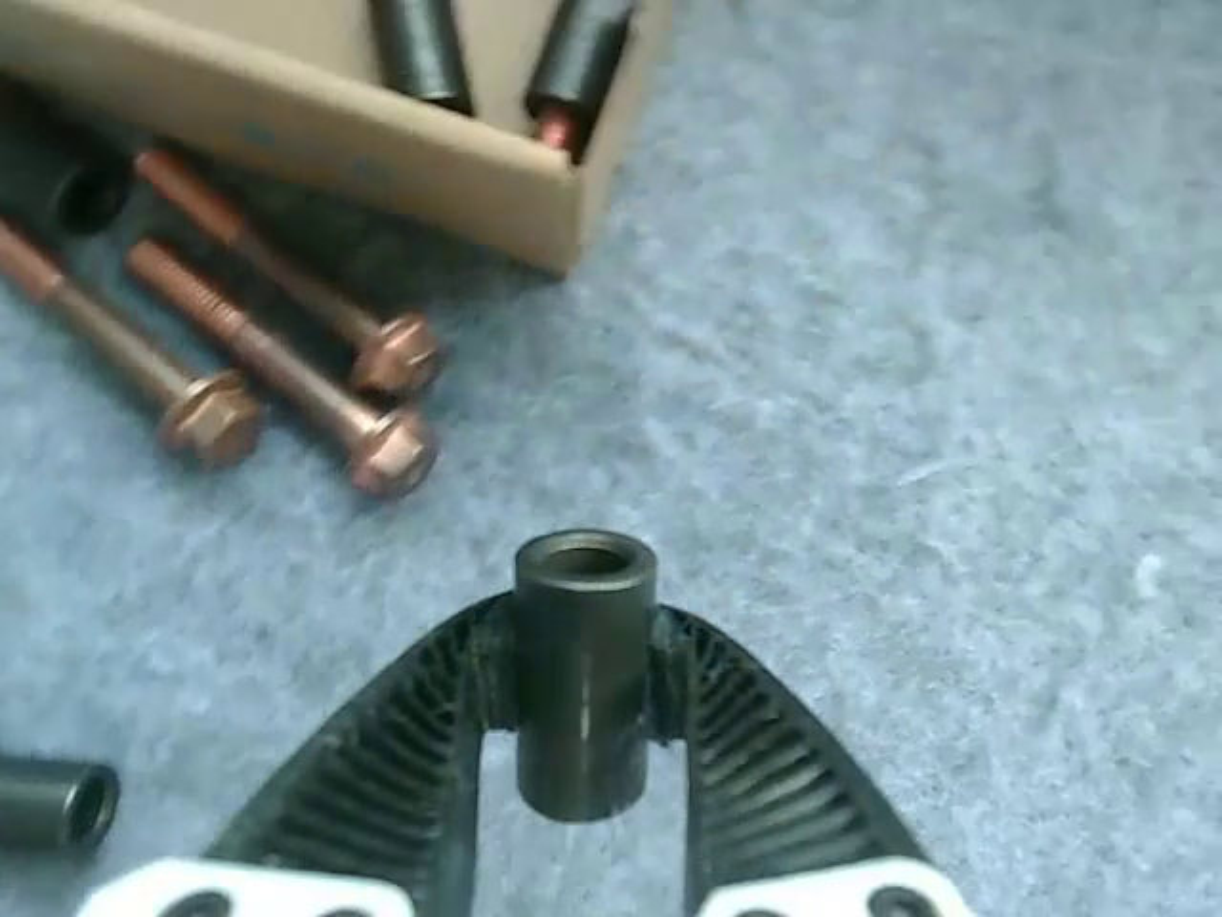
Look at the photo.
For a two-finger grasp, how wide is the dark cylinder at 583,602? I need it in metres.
Probably around 0.016 m.
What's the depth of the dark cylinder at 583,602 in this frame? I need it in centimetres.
10.1 cm or so.
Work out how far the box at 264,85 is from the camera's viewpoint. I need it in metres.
Estimated at 0.135 m.
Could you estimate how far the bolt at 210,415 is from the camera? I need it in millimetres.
Roughly 165 mm from the viewpoint.
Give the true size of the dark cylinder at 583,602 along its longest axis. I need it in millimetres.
close to 37 mm
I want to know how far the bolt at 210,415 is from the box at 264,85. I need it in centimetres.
Roughly 6.3 cm.
